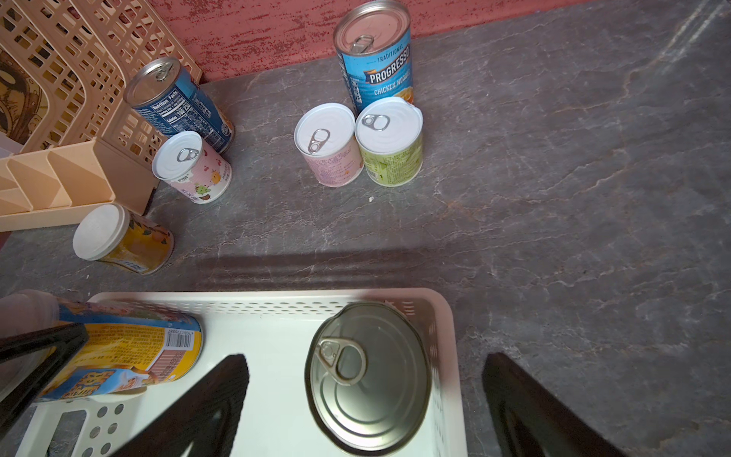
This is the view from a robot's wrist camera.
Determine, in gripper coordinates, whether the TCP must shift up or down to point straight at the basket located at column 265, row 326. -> down
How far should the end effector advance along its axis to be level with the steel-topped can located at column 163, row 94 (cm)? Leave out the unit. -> 29.2
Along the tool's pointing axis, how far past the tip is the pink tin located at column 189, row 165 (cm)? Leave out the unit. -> 26.4
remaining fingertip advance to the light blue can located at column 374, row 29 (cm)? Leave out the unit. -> 27.7
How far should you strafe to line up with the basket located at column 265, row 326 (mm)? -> left 107
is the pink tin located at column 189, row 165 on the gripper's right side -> no
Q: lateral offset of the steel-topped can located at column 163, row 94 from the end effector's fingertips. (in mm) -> left 252
